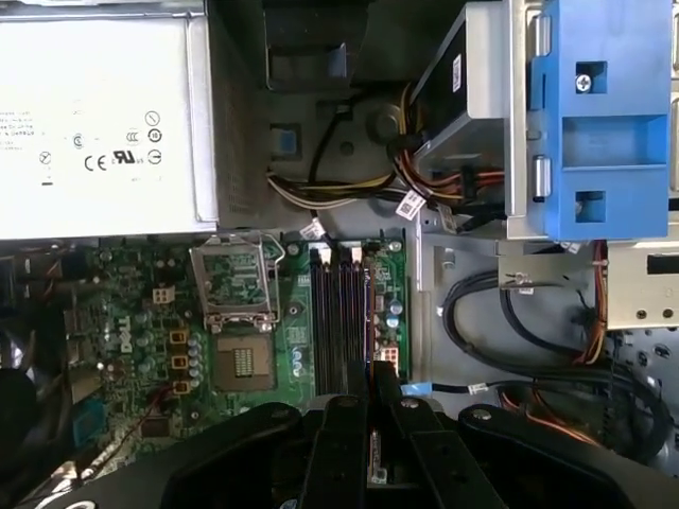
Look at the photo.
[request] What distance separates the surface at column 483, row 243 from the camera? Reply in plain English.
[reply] It's about 176 millimetres away.
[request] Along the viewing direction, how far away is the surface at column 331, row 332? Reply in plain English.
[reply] 294 millimetres or so.
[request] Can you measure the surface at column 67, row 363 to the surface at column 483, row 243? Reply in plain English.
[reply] That's roughly 245 millimetres.
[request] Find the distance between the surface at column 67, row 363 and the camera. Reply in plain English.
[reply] The camera is 249 millimetres from the surface at column 67, row 363.
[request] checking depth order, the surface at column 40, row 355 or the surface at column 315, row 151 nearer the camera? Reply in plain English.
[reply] The surface at column 40, row 355 is closest.
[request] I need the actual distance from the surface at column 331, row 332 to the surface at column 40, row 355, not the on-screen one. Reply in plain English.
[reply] About 171 millimetres, straight-line.
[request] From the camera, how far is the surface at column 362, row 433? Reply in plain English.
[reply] Estimated at 99 millimetres.
